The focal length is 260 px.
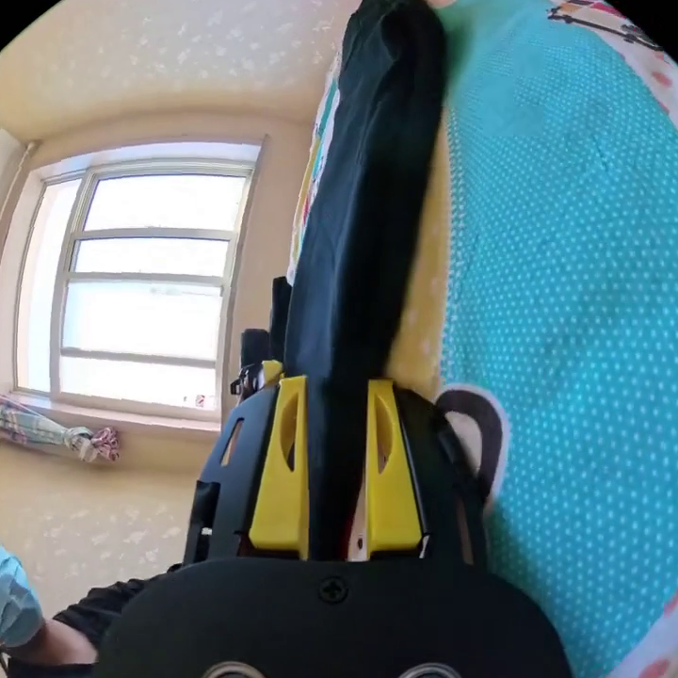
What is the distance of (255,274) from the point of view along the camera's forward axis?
1789mm

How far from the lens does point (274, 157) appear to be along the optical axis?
1.811m

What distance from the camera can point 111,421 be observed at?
4.994 feet

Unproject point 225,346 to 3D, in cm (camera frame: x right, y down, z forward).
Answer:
(-78.9, 3.1, 172.3)

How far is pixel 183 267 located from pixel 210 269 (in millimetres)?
236

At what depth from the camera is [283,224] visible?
71.97 inches

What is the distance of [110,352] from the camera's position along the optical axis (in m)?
1.713

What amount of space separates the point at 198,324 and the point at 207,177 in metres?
1.340

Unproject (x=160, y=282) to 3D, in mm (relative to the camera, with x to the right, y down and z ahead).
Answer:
(-1421, -514, 1821)

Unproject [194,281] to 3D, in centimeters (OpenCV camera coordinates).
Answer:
(-112.4, -49.1, 187.4)

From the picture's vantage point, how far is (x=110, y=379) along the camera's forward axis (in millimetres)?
1707

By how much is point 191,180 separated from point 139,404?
1988mm

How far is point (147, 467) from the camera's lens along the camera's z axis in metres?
1.577

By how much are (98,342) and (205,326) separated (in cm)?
104.5

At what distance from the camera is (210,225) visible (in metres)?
1.968

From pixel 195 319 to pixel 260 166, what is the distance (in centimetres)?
131.1

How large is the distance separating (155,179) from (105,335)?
146.7cm

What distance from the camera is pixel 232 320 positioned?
1748 mm
